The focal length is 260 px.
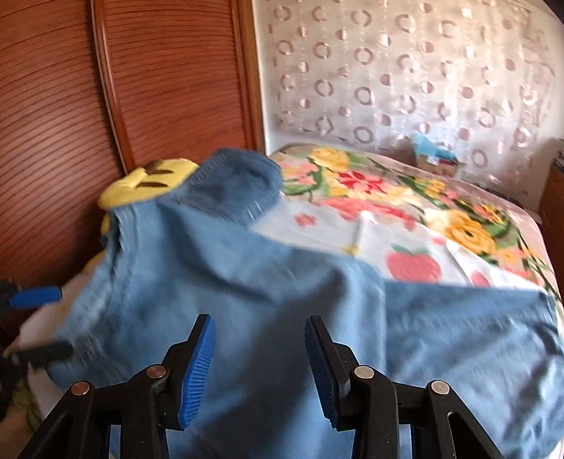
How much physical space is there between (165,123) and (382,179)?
3.115 ft

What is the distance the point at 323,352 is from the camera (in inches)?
3.29

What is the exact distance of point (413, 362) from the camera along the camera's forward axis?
191mm

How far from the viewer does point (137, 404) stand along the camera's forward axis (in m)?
0.05

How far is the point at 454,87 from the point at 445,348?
1912 mm

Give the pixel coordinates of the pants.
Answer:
[261,288]

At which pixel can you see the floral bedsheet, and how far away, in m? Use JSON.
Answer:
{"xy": [412, 204], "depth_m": 1.010}

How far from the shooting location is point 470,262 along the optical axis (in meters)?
0.33

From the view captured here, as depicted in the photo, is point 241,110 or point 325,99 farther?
point 325,99

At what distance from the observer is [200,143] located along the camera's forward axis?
3.515 ft

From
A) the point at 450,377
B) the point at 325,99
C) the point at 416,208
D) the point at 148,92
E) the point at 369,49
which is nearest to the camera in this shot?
the point at 450,377

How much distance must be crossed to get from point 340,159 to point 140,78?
0.98 meters

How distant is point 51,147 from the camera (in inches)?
20.74

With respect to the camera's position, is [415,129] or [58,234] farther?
[415,129]

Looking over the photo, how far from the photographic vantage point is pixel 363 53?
1564 millimetres

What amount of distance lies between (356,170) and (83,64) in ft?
3.89

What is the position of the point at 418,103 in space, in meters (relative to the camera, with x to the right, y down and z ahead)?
(0.969, -0.905, 1.588)

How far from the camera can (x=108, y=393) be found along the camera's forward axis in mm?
56

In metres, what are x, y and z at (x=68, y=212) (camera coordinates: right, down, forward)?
(-0.635, -0.071, 0.623)
